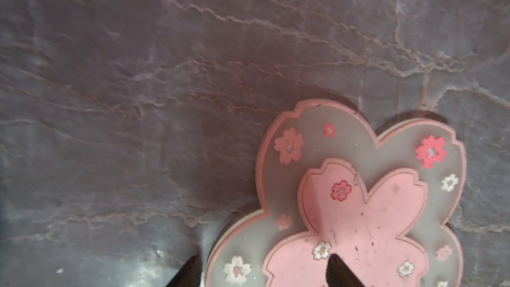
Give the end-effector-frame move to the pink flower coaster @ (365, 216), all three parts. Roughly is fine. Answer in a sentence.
For the tool tip to get to the pink flower coaster @ (365, 216), move it 2 inches to the right, 0 inches up and 1 inch forward.
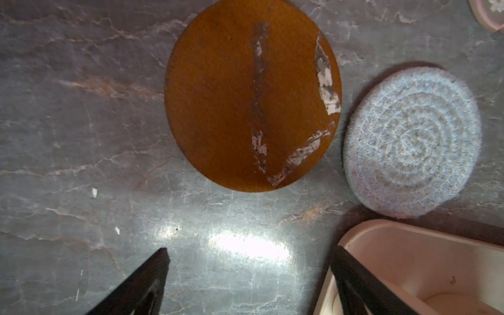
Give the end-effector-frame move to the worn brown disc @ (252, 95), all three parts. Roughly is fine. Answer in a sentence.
For the tool tip to get to the worn brown disc @ (252, 95), move it 0 inches to the right, 3 inches up and 2 inches forward.
